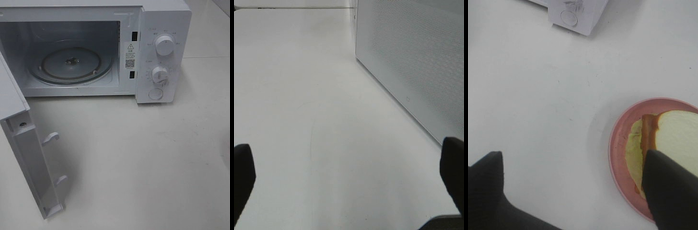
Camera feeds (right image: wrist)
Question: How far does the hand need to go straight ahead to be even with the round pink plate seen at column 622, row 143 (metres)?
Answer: I'd say 0.253 metres.

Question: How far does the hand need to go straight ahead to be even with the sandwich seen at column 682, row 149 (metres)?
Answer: I'd say 0.212 metres.

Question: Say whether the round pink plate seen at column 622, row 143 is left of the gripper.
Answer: nope

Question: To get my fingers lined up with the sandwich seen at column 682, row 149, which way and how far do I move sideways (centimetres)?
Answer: From here, 16.8 centimetres right.

